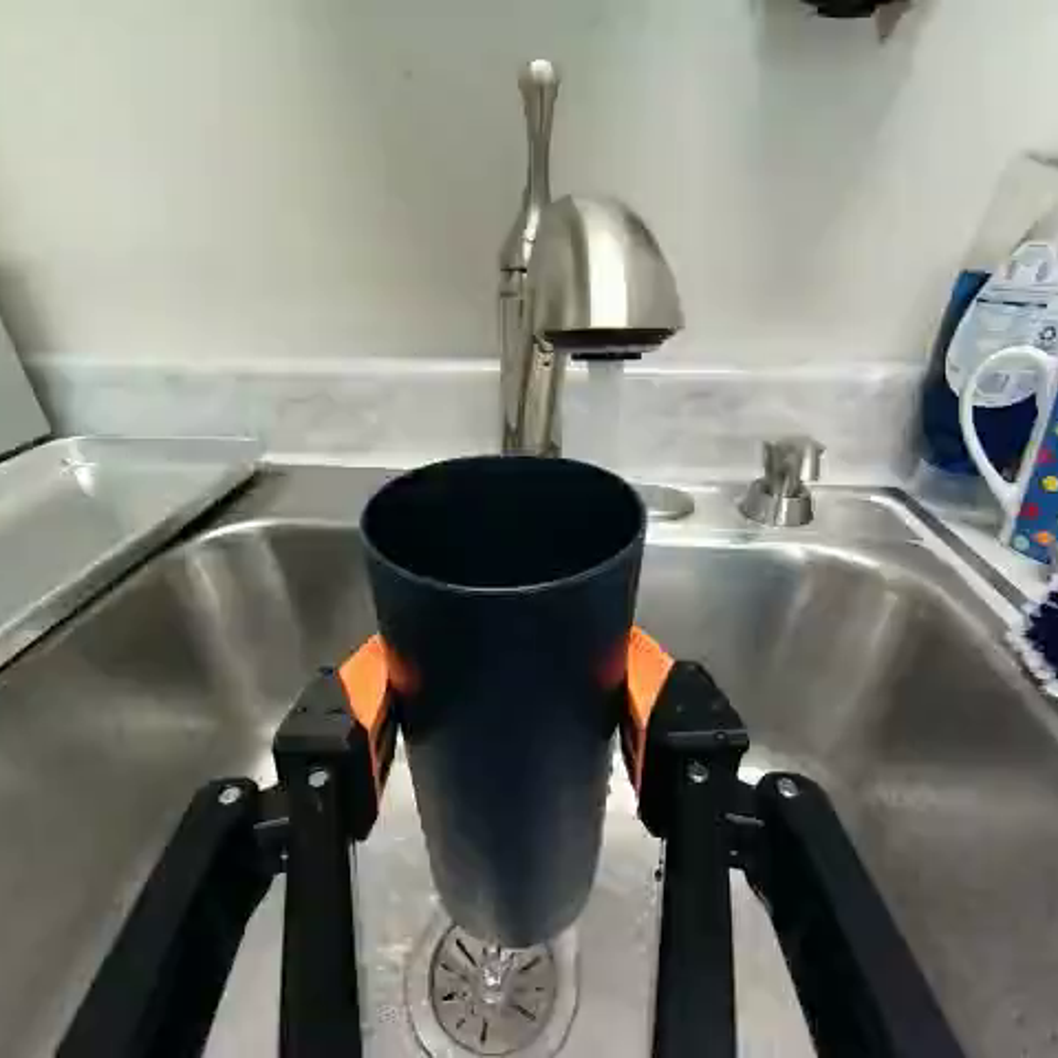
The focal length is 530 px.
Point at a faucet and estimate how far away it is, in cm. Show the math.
Pixel: (779, 497)
Edge pixels: (773, 523), (788, 438)
Span in the image = sqrt((788 - 773)^2 + (523 - 438)^2) = 86 px
Actual span: about 6.4 cm
Depth = focal length * actual span / span in the image = 530 * 6.4 / 86 = 39.4 cm
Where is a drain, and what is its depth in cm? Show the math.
Pixel: (490, 1001)
Edge pixels: (408, 988), (574, 988)
Span in the image = 574 - 408 = 166 px
Actual span: about 10.7 cm
Depth = focal length * actual span / span in the image = 530 * 10.7 / 166 = 34.2 cm
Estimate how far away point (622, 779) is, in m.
0.445
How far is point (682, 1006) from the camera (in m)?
0.080
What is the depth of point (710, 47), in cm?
35.7
